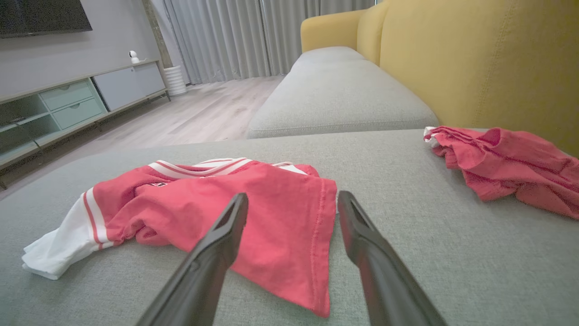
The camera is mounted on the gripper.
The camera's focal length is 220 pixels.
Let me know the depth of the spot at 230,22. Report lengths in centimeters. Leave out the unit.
326.5
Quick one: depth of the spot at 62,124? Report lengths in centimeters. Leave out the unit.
167.2
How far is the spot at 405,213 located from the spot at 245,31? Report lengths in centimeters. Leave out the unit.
392.0
